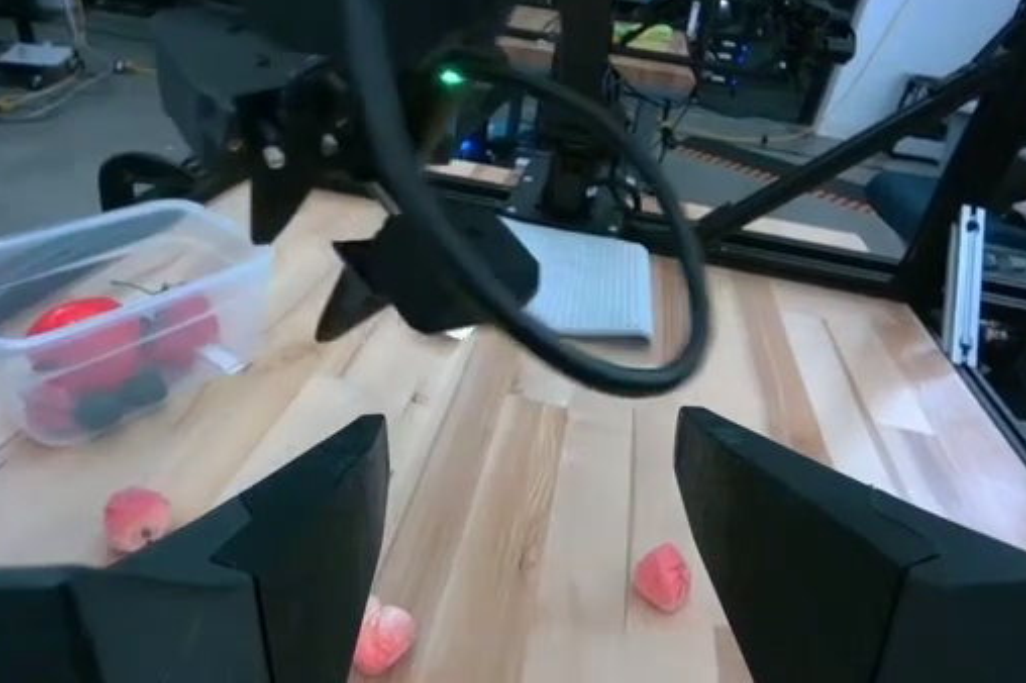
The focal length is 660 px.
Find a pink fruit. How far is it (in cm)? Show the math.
Location: (136, 512)
Endpoints: (106, 520), (170, 520)
Span in the image = 170 − 106 = 64 px
True span ≈ 2.9 cm
Depth = focal length × true span ÷ span in the image = 660 × 2.9 ÷ 64 = 29.9 cm
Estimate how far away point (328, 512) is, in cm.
7.5
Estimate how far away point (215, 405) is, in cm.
41.6
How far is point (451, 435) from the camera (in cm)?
41.7
